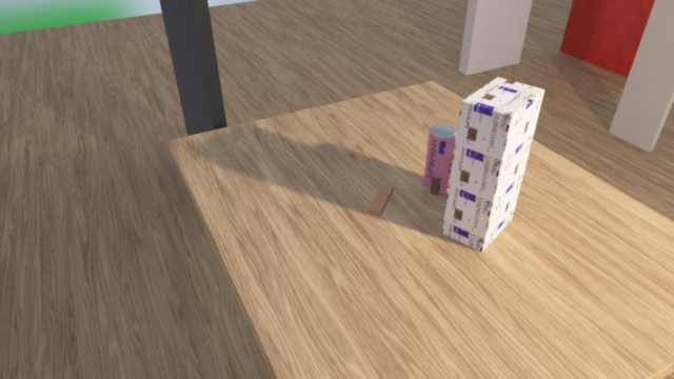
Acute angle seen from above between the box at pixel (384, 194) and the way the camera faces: 22 deg
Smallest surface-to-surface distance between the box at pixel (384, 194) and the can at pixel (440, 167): 61 millimetres
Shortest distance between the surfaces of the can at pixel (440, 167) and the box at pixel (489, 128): 54 millimetres
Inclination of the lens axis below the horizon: 35 deg
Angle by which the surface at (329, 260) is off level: 0 deg
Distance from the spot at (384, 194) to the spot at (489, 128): 284 millimetres
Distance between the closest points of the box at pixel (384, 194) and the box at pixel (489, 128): 116 millimetres
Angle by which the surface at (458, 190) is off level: 90 deg
